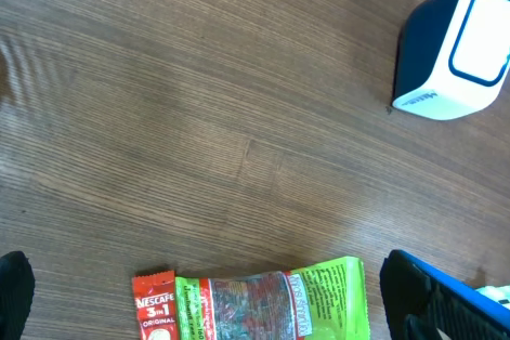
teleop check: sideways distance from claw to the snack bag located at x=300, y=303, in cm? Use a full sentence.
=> Taken left-right from the claw, the snack bag located at x=300, y=303 is located 7.5 cm right.
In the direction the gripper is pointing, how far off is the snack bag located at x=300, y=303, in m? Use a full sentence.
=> The forward distance from the fingertips along the approach axis to the snack bag located at x=300, y=303 is 0.130 m.
